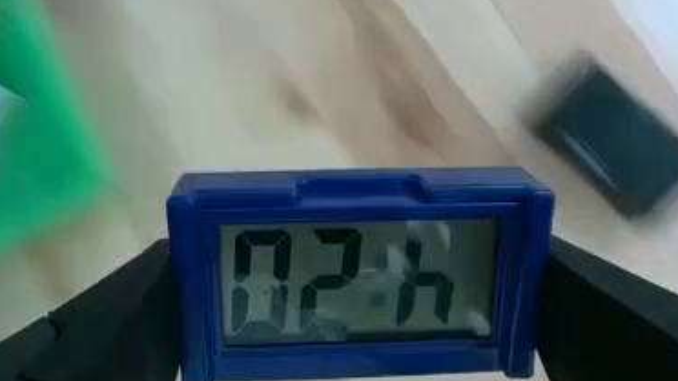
1. Sliding a ruler held flat across the picture from its top edge downward, which of the blue digital clock near x=359, y=272 or the small black block near x=595, y=126 does the ruler reach first?
The small black block.
2. Would someone who claims the small black block near x=595, y=126 lies right of the image centre be mistaken?
No.
3. If the wrist rolled 180 degrees so the camera is upside down, would the small black block near x=595, y=126 show up to the right or left of the blue digital clock near x=359, y=272?
Left.
4. Suppose the small black block near x=595, y=126 and the blue digital clock near x=359, y=272 were shifted, keeping their distances from the camera, so it looked straight through both. Which would be in front, the small black block near x=595, y=126 or the blue digital clock near x=359, y=272?
The blue digital clock.
